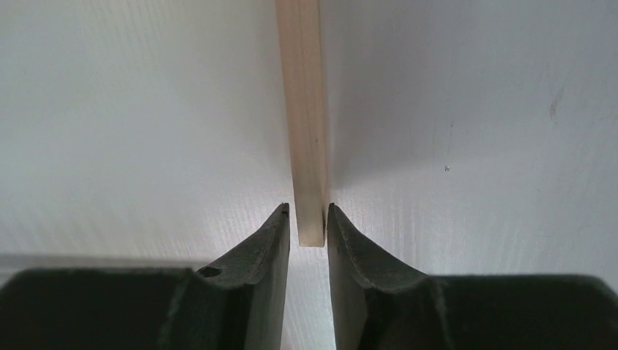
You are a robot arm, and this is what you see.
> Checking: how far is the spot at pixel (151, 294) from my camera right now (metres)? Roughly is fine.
It's roughly 0.03 metres from the lens.
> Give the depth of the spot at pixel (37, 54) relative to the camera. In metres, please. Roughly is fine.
Around 0.15 metres.
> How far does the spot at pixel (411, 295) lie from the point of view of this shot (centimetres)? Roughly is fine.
Close to 4 centimetres.
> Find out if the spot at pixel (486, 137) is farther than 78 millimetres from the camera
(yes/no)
yes
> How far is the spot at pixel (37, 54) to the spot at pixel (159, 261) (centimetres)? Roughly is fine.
Close to 13 centimetres.
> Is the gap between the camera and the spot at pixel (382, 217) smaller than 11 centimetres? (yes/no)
no
